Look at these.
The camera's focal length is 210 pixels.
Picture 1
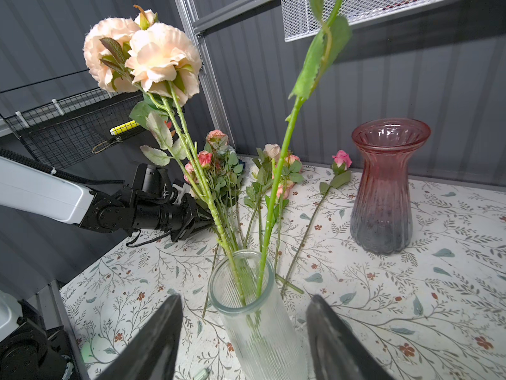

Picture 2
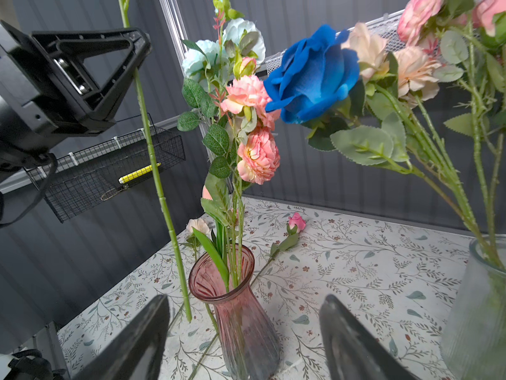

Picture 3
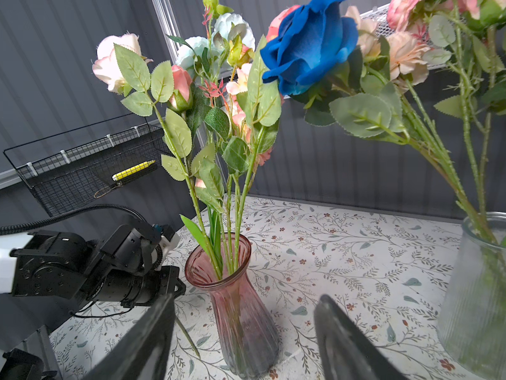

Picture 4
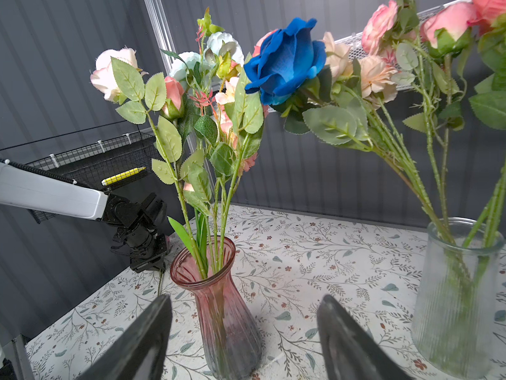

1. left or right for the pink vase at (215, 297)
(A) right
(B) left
(B)
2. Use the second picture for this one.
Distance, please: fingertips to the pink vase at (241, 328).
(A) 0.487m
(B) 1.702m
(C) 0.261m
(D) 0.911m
(C)
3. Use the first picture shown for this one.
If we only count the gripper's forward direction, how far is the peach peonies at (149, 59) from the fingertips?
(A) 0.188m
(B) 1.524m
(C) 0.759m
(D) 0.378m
(A)
